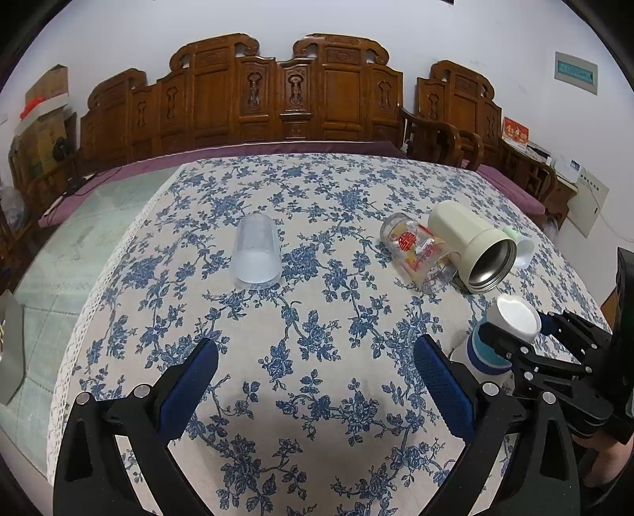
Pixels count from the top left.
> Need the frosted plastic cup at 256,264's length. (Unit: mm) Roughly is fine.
93 millimeters
